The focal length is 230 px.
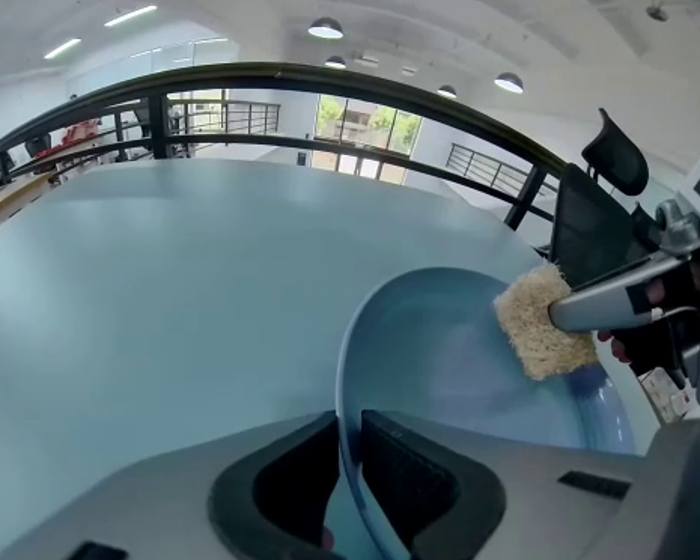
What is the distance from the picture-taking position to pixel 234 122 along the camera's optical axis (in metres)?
3.727

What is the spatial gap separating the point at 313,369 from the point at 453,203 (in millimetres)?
564

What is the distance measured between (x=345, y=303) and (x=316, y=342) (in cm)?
4.7

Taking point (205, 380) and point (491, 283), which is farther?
point (491, 283)

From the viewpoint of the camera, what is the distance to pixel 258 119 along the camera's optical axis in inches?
176.77

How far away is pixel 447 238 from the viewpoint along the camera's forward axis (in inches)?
13.59

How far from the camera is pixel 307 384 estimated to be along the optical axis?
0.407 feet

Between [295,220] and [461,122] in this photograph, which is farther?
[461,122]

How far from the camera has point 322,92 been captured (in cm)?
56.6

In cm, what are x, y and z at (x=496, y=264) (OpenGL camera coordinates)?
(22.6, 2.7, -31.6)

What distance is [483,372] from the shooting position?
150 millimetres

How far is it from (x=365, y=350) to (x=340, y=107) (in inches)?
269.37

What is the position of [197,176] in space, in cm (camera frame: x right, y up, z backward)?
(-29.1, 20.4, -37.1)

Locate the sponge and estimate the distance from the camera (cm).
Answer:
(542, 322), 15.1 cm

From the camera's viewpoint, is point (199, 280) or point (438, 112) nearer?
point (199, 280)

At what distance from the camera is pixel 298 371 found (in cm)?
13.0

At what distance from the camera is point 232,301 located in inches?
6.32

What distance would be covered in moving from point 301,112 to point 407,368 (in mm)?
6950
